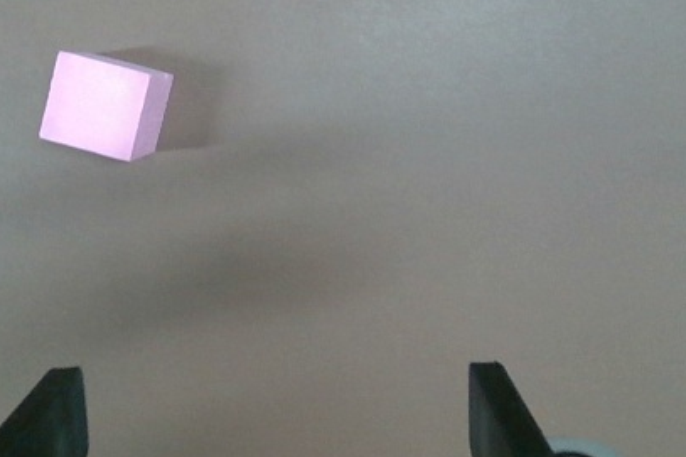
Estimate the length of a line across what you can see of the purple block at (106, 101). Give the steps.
Real size ≈ 6.1 cm
Edge pixels: (94, 153), (117, 61)
Size in pixels = sqrt((117 - 94)^2 + (153 - 61)^2) = 95 px
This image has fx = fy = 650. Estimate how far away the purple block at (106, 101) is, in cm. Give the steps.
Distance from the camera = focal length * real size / size in pixels = 650 * 6.1 / 95 = 41.7 cm
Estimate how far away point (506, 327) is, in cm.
48.3
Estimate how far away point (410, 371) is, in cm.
48.9
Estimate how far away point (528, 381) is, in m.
0.486
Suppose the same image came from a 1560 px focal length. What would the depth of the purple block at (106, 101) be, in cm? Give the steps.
Distance from the camera = focal length * real size / size in pixels = 1560 * 6.1 / 95 = 100.2 cm
